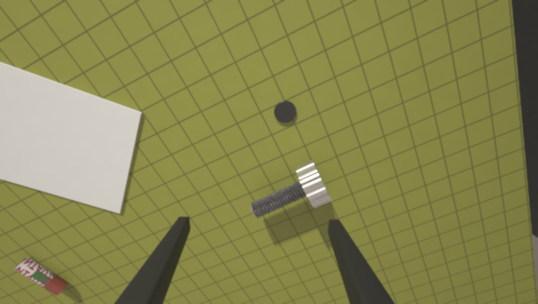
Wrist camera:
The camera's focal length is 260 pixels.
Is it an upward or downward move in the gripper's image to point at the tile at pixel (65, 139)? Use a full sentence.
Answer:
In the wrist camera image, pointing straight at the tile at pixel (65, 139) requires the gripper to move up.
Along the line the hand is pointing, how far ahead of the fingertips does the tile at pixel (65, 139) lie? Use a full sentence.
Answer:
In the gripper's forward direction, the gap from the tips to the tile at pixel (65, 139) measures 4 in.
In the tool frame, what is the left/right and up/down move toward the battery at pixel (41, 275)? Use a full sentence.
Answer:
Lining the jaws up with the battery at pixel (41, 275) requires a translation of 9 in to the left and 5 in down.
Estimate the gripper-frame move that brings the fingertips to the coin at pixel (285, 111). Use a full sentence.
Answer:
Expressed in the hand's own frame, the displacement to the coin at pixel (285, 111) is 1 in to the right, 2 in up and 4 in forward.
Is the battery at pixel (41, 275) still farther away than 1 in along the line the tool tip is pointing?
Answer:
yes
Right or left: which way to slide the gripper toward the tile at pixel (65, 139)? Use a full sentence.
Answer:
Horizontally, the tile at pixel (65, 139) is offset from the gripper to the left.
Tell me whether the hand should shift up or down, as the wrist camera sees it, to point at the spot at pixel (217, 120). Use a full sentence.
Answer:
In the wrist camera image, pointing straight at the spot at pixel (217, 120) requires the gripper to move up.
